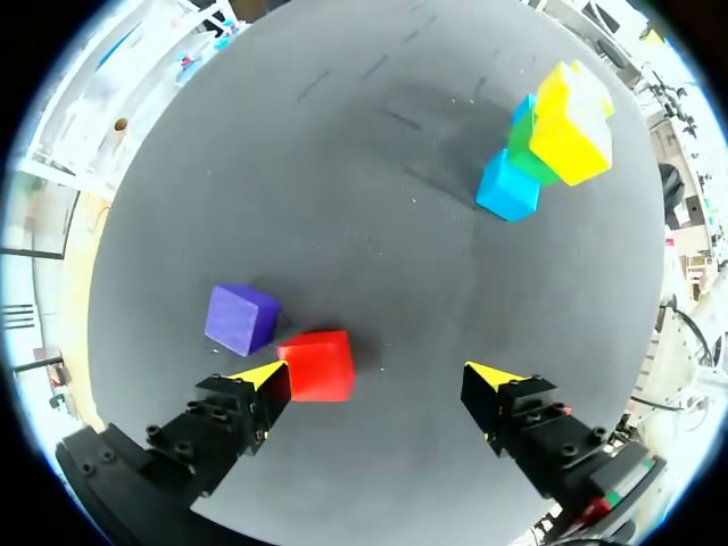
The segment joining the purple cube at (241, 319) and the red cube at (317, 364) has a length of 4.5 centimeters.
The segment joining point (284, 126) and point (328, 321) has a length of 14.0 centimeters.
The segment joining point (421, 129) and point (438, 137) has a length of 1.3 centimeters.
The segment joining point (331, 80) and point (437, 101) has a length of 8.6 centimeters.
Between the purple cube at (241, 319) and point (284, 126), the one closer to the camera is the purple cube at (241, 319).
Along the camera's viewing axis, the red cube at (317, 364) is 10.8 centimeters out.
